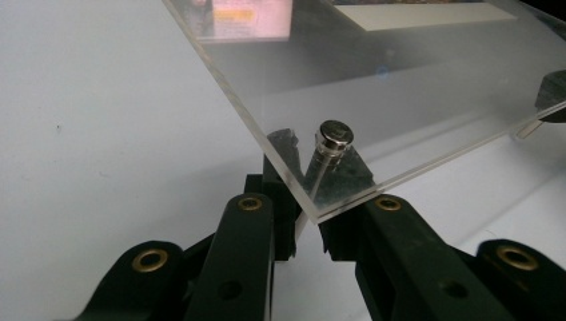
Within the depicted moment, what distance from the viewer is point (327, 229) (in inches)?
3.16

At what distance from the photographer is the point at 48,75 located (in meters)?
0.129

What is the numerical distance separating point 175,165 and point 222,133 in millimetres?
28

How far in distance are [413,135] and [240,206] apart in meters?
0.055

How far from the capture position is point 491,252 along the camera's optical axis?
0.200 feet

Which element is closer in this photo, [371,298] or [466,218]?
[371,298]

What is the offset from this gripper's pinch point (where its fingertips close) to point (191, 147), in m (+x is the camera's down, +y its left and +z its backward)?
(-0.001, 0.047, -0.025)

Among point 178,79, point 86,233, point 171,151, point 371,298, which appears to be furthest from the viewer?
point 178,79

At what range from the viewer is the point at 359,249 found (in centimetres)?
7.8

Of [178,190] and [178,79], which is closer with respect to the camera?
[178,190]

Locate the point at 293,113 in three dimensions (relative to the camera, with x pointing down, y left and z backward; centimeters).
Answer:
(-1.3, -0.3, -8.1)

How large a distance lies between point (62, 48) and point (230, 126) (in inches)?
3.48

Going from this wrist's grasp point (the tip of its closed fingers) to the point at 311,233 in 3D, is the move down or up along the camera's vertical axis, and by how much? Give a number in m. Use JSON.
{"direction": "down", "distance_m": 0.035}

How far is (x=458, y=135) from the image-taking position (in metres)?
0.091

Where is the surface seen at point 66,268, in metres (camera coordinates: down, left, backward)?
(0.035, 0.072, -0.095)

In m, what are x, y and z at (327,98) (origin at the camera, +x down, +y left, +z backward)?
(-0.019, -0.013, -0.087)

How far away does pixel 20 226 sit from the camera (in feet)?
0.318

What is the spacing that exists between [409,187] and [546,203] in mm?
112

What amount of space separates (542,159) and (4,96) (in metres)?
0.329

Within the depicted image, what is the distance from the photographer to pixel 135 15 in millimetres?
165

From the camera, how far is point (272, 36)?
3.68 inches

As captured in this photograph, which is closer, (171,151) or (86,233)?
(86,233)

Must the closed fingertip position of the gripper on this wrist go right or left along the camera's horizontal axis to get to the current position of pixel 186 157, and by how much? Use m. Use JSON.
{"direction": "left", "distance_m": 0.048}

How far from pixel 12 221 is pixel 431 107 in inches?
5.75

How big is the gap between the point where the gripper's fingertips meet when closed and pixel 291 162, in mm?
35

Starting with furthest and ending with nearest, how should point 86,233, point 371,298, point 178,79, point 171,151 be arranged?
point 178,79 → point 171,151 → point 86,233 → point 371,298

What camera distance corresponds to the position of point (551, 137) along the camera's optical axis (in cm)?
24.4
